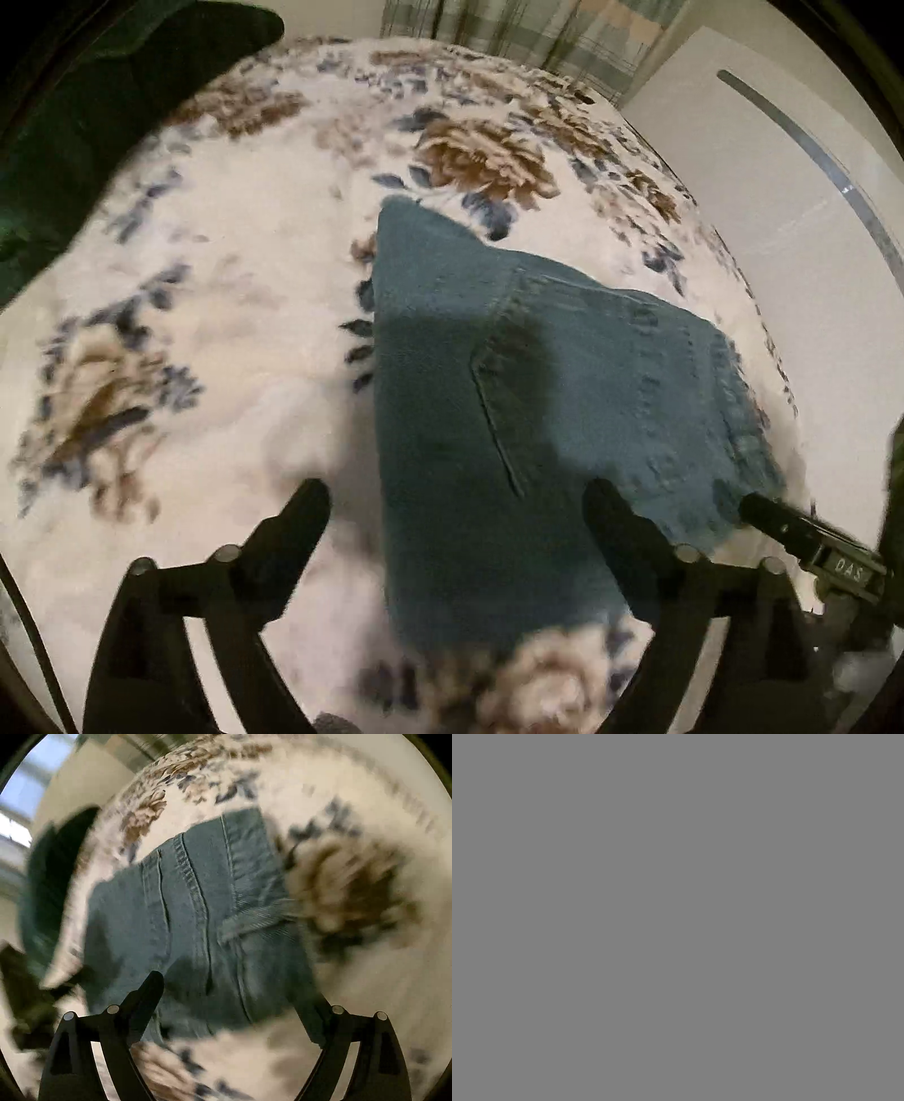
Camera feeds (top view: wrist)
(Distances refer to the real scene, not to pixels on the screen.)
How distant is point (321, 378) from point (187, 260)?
0.463ft

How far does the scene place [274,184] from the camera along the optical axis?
0.22 metres

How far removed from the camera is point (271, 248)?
0.661 ft

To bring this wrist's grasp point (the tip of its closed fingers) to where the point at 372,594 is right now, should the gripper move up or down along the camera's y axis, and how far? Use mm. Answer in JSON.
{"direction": "down", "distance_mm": 71}

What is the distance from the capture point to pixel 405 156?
27.3 centimetres

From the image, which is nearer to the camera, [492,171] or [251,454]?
[251,454]

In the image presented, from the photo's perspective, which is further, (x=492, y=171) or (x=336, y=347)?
(x=492, y=171)

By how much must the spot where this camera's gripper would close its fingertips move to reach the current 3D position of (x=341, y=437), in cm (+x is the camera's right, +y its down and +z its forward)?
(-5.7, -0.5, 4.0)

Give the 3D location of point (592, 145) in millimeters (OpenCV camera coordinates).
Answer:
(204, -343, 389)

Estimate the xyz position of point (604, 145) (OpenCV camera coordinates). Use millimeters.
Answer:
(235, -366, 408)

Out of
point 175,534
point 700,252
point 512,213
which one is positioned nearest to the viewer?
point 175,534

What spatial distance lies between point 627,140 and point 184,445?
759 millimetres

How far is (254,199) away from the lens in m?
0.21

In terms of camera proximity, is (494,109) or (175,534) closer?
(175,534)

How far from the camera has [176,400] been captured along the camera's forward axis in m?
0.15

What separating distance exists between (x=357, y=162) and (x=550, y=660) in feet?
1.30

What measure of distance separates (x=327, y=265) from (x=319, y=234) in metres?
0.03

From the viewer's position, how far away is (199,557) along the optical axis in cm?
12.4

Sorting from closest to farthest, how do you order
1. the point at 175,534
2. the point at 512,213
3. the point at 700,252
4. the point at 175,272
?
the point at 175,534 → the point at 175,272 → the point at 512,213 → the point at 700,252

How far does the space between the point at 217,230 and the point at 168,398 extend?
0.13 m

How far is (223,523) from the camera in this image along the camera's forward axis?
13.5 cm

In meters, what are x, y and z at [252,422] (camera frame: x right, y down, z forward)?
(-0.104, 0.021, 0.159)

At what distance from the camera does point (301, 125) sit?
0.861 ft

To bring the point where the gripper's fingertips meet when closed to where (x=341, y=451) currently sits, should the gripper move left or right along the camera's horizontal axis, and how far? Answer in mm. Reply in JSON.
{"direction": "left", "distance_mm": 57}

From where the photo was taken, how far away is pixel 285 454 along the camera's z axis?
0.16m

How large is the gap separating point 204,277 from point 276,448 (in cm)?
13.0

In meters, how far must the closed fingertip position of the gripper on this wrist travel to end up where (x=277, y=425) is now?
0.10
